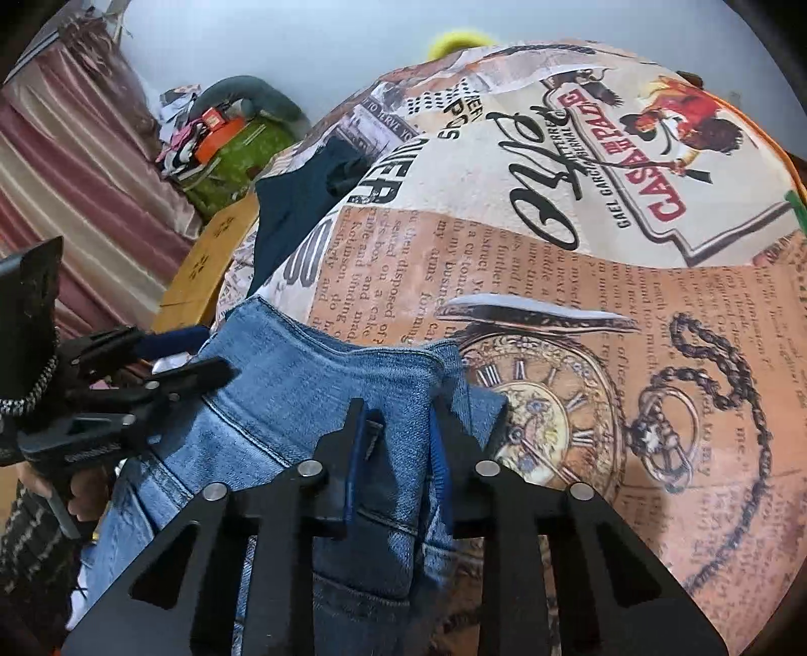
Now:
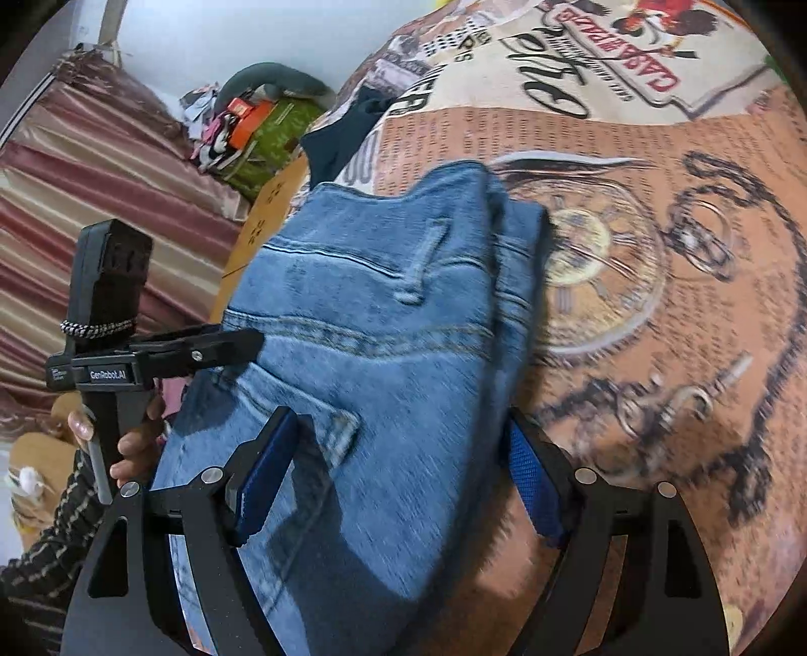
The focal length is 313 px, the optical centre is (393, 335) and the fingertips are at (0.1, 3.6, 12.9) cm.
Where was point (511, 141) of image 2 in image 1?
[482, 275]
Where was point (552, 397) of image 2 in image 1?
[470, 604]
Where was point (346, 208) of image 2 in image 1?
[277, 352]
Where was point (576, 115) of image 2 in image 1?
[562, 244]
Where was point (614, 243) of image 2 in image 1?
[571, 445]
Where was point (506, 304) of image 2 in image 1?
[431, 558]
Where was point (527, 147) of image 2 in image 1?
[500, 288]
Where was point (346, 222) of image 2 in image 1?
[274, 380]
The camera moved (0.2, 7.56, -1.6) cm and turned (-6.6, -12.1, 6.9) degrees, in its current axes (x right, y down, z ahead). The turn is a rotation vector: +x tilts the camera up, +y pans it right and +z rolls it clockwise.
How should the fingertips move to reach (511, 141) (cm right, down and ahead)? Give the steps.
Match in image 1: (482, 275)
Lens distortion: too large to triangulate
Depth ~ 18.7 cm
Right of the camera ~ 8.7 cm
Down from the camera ~ -14.4 cm
Offset = (right, down, depth) - fingertips = (8.7, -14.4, 18.7) - (0.1, 3.6, 12.9) = (8.6, -18.0, 5.8) cm
Is that point where the fingertips would close? no
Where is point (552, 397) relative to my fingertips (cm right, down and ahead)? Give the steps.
Match in image 1: (470, 604)
Lens distortion: too large to triangulate
Depth ~ 11.3 cm
Right of the camera ~ 6.4 cm
Down from the camera ~ 2.5 cm
Offset = (right, down, depth) - fingertips = (6.4, 2.5, 11.3) - (0.1, 3.6, 12.9) = (6.3, -1.1, -1.6) cm
Is that point where the fingertips would close? no
